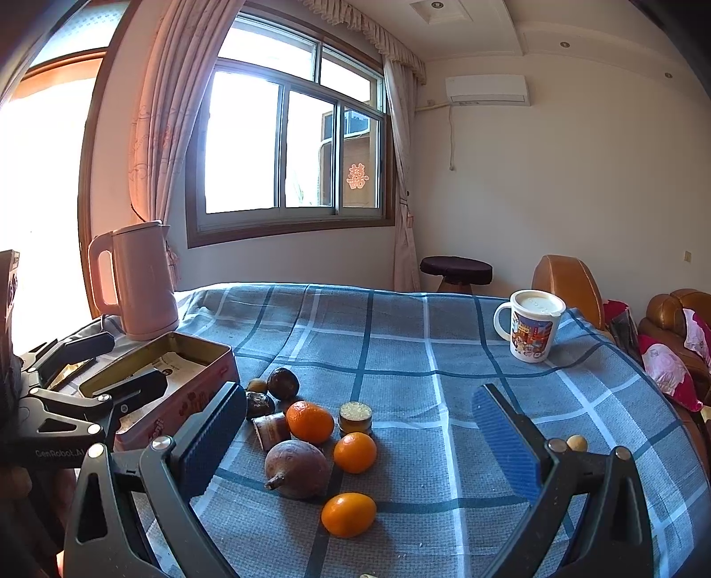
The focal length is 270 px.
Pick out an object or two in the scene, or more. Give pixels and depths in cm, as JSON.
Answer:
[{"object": "brown fruit", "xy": [296, 468], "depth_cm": 17.2}, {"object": "mug", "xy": [531, 331], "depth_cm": 36.2}]

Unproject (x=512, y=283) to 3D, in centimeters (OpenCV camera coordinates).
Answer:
(142.2, -20.6, 223.1)

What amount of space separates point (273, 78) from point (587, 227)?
8.639ft

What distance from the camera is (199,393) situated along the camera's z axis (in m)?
0.265

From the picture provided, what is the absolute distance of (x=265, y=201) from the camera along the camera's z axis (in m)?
1.504

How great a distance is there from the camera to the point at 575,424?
23.2cm

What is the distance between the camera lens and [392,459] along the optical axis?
0.748 feet

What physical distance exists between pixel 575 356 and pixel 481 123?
8.307ft

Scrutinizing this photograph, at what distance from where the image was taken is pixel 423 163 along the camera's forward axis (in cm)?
241.3

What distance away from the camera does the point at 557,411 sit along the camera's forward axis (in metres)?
0.262

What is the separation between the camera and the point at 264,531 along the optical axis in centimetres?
14.6

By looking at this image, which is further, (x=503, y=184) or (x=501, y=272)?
(x=501, y=272)

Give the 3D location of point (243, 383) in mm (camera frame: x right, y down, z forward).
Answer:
(-156, 105, 337)

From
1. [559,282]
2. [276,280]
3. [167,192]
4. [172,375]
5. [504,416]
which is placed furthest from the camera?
[276,280]

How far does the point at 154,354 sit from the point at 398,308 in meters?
0.436

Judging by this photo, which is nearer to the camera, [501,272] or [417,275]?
[501,272]

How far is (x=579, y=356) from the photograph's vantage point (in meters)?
0.331

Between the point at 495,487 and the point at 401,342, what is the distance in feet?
0.978
